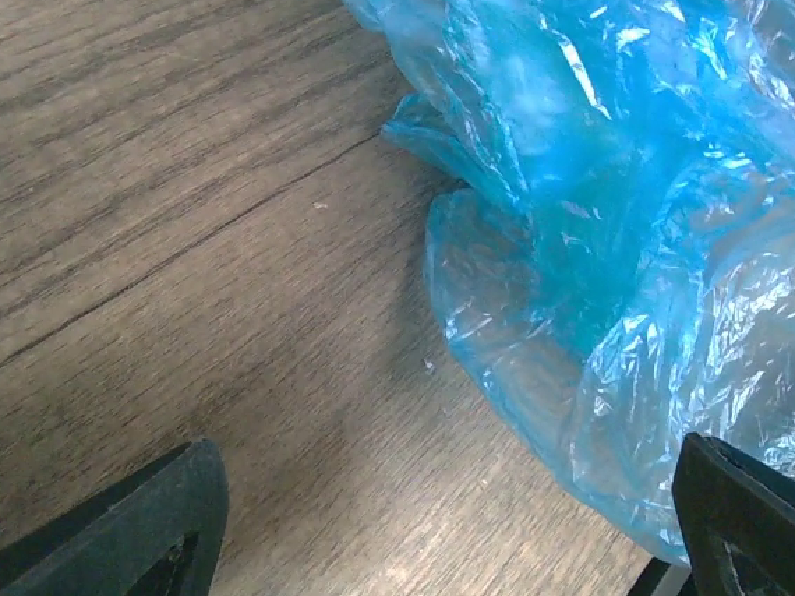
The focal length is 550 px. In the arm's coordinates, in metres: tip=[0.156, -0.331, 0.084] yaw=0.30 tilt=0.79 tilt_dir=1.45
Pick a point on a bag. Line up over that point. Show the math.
Bag: at (626, 263)
Spot straight below the gripper: (357, 454)
Gap right in the picture ≈ 0.060 m
Gap up in the picture ≈ 0.049 m
Picture right, in the arm's axes = (cos(yaw), sin(yaw)) = (cos(0.30), sin(0.30)) = (0.955, 0.296)
Picture up, in the arm's axes = (-sin(yaw), cos(yaw)) = (-0.296, 0.955)
Move = gap right * picture right + gap up * picture up = 0.060 * (0.955, 0.296) + 0.049 * (-0.296, 0.955) = (0.043, 0.065) m
Target = tip + move = (0.156, -0.331) + (0.043, 0.065) = (0.199, -0.266) m
Distance to move = sqrt(0.043^2 + 0.065^2) = 0.078 m
Lined up to begin with (within 0.02 m)? 0.078 >= 0.02, so no
